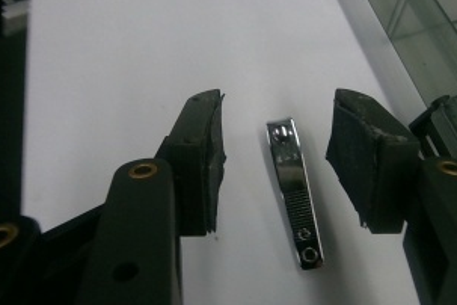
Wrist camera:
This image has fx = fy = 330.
depth of the chrome nail clipper at (294, 195): 12.4cm
length estimate for the chrome nail clipper at (294, 195): 5.5cm
